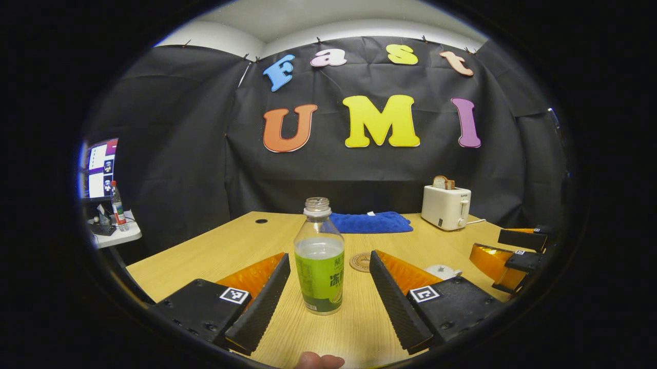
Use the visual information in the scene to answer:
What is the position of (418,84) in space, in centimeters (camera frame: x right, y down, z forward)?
(46.4, -60.5, 58.7)

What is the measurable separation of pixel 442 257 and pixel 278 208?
68.8 cm

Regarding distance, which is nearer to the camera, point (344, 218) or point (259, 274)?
point (259, 274)

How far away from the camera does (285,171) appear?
2.342 ft

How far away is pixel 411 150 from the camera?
627mm

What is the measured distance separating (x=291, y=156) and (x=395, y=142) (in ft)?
1.53

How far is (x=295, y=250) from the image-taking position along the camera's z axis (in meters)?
0.15

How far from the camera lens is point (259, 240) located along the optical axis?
42.8 centimetres

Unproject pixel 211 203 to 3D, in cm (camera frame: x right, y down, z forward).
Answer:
(-58.8, 8.7, 67.2)

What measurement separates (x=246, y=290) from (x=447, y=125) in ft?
2.89

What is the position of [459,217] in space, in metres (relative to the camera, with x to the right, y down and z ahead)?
(0.422, 0.108, 0.398)

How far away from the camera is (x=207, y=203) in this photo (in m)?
0.65

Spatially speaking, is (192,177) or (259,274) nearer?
(259,274)

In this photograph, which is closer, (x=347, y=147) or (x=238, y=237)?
(x=238, y=237)

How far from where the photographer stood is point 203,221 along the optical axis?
2.040 ft

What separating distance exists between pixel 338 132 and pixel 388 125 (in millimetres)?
228

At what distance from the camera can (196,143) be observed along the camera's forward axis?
593 millimetres

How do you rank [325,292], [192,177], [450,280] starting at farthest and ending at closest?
[192,177], [325,292], [450,280]

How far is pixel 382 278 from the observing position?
0.342 ft

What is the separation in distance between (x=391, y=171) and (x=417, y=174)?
11.8 centimetres

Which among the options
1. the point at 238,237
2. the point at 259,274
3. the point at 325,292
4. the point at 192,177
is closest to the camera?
the point at 259,274

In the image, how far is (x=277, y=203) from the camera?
0.74 metres
